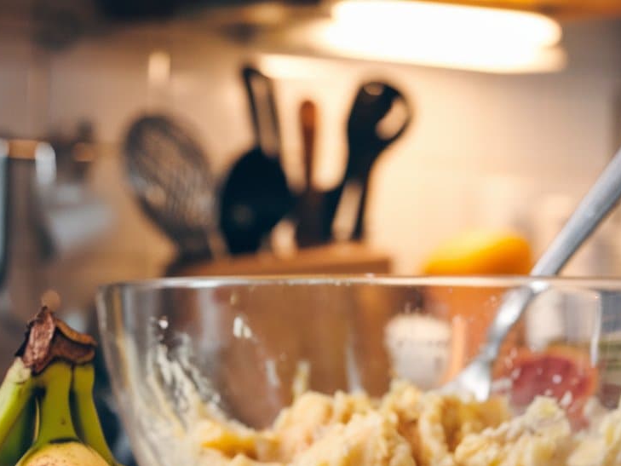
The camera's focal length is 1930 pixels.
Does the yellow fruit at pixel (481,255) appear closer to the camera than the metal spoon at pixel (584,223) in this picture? No.
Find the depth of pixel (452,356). Somewhere near 74 cm.
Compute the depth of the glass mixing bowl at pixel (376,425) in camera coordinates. It's roughly 68 cm from the lens.
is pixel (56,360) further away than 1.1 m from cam No.
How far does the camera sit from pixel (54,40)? Depth: 141 cm.
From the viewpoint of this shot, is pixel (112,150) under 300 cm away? Yes.
